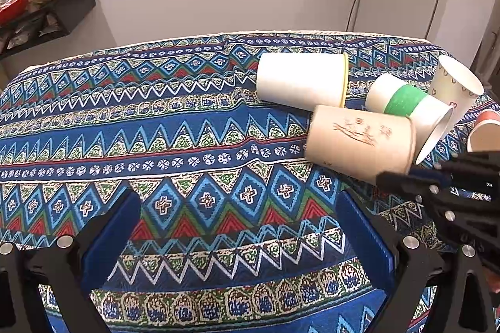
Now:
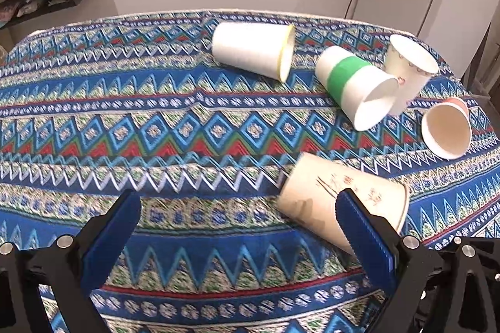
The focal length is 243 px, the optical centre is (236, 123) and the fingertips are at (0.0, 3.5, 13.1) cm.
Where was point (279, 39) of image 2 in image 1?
[337, 71]
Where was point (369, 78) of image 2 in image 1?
[433, 111]
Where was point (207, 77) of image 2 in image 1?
[254, 121]
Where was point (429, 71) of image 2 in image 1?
[478, 93]
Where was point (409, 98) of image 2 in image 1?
[457, 121]
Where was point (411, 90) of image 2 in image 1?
[460, 113]
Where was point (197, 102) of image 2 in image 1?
[252, 156]
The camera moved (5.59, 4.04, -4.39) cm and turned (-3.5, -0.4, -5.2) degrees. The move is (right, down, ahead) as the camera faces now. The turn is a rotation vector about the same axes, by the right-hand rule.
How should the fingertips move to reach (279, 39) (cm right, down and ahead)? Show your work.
Match in image 1: (337, 71)
Lens distortion: too large to triangulate
Estimated depth ≈ 24.9 cm
Right of the camera ≈ 4.7 cm
Down from the camera ≈ -9.2 cm
From the fingertips = (right, down, depth) − fingertips = (4.7, -9.2, 24.9) − (0.0, 3.5, 13.1) = (4.7, -12.7, 11.8) cm
Would closing now pinch that exact spot? no
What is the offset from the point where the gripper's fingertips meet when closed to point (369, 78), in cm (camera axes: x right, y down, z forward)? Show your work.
Match in image 1: (433, 111)
Lens distortion: too large to triangulate
Estimated depth ≈ 21.8 cm
Right of the camera ≈ 13.6 cm
Down from the camera ≈ -4.6 cm
From the fingertips = (right, down, depth) − fingertips = (13.6, -4.6, 21.8) − (0.0, 3.5, 13.1) = (13.6, -8.1, 8.7) cm
Would closing now pinch that exact spot? no
